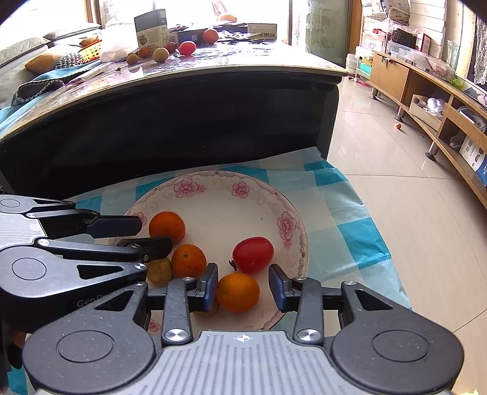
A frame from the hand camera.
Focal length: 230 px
> Determine the physical width of the bright red tomato located at (x=252, y=254).
1) 0.7 inches
2) 0.2 inches
3) 0.3 inches
4) 1.4 inches
4
> distance from camera to the white flowered plate?
1) 35.9 inches
2) 18.1 inches
3) 71.0 inches
4) 9.2 inches
4
> The bright red tomato located at (x=252, y=254) is how far from the camera?
1) 7.0 inches
2) 12.8 inches
1
> In the actual world, the white flowered plate located at (x=224, y=209) is how far from the bright red tomato located at (x=252, y=254)?
1) 2.9 inches
2) 1.4 inches
1
